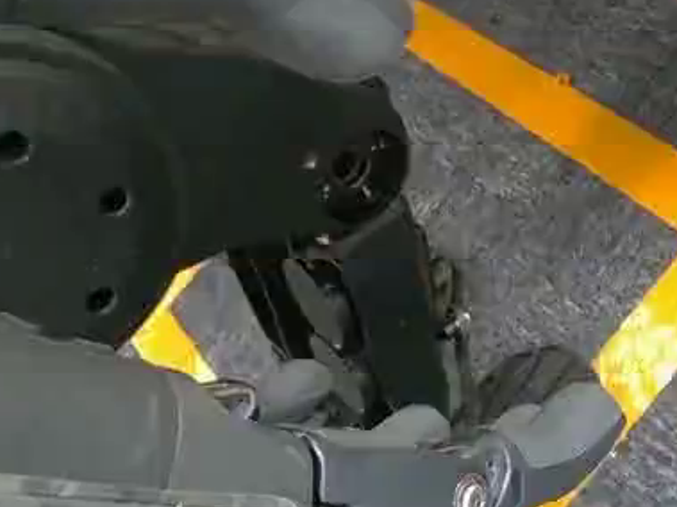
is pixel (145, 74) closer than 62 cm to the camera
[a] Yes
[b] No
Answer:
a
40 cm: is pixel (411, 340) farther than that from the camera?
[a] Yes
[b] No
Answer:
a
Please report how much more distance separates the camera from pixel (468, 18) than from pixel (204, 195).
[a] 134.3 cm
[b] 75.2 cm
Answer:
b
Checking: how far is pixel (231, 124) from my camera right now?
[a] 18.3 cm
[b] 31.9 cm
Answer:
b
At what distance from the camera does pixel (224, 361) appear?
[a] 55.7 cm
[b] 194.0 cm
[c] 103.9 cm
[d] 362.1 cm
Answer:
c
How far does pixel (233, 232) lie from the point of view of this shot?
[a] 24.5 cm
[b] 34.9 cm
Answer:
b
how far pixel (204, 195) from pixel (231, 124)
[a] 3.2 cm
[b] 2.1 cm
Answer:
a
